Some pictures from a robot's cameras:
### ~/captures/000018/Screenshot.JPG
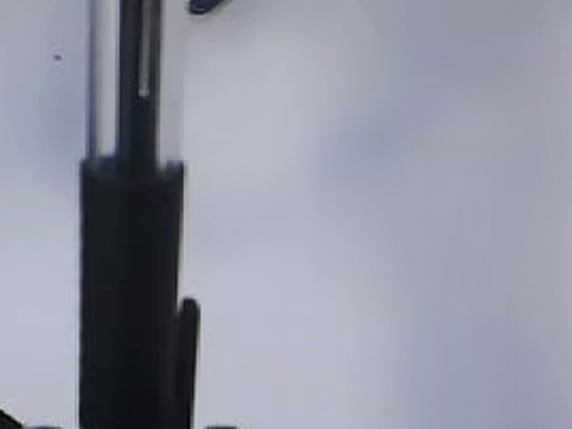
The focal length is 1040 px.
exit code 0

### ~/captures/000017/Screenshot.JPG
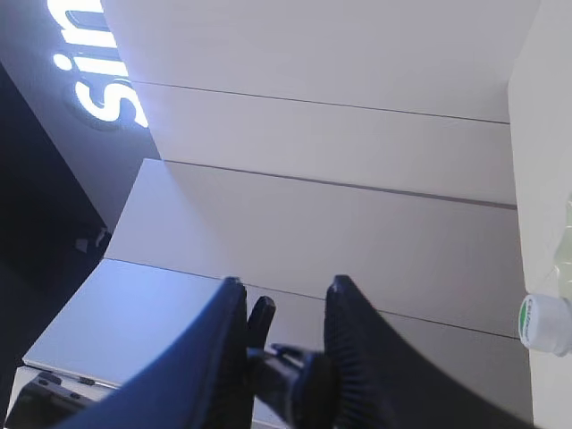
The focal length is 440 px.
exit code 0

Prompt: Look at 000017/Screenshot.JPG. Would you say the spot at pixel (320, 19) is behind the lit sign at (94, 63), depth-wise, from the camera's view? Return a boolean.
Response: False

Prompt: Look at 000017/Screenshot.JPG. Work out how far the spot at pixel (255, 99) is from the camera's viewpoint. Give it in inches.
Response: It's 54.2 inches away.

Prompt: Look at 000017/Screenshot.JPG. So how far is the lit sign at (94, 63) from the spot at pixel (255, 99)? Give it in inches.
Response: Estimated: 56.6 inches.

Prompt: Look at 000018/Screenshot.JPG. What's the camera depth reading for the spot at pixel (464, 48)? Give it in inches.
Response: That's 13.5 inches.

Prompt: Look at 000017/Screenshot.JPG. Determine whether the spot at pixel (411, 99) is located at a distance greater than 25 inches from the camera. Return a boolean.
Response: True

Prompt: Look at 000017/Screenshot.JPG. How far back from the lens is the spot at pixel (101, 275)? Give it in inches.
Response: It's roughly 57.7 inches from the lens.

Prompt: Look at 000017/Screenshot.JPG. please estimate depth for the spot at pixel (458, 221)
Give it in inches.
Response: Estimated at 56.9 inches.

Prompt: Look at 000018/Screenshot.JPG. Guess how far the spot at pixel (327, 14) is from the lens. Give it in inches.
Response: Approximately 13.7 inches.

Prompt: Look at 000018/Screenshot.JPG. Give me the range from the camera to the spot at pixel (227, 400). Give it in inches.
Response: 13.9 inches.

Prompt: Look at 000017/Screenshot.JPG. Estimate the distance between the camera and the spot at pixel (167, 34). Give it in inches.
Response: 49.8 inches.

